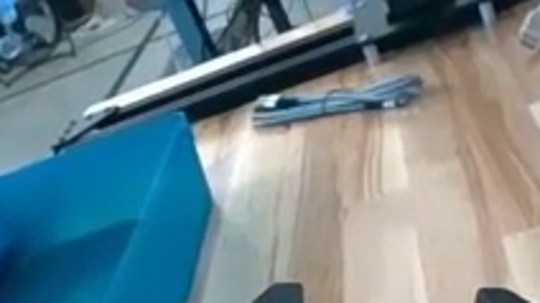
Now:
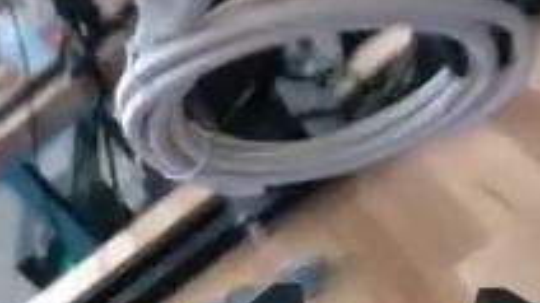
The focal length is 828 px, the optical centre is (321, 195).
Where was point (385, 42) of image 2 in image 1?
out of view
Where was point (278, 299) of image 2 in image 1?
on the gripper
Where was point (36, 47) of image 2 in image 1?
out of view
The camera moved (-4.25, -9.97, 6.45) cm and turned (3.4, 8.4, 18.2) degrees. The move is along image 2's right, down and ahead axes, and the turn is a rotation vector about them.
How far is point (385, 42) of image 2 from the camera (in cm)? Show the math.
In image 1: out of view, so can't triangulate
Depth: about 80.1 cm
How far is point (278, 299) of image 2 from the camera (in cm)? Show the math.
In image 1: it moves with the camera, so can't triangulate
Depth: about 9.9 cm
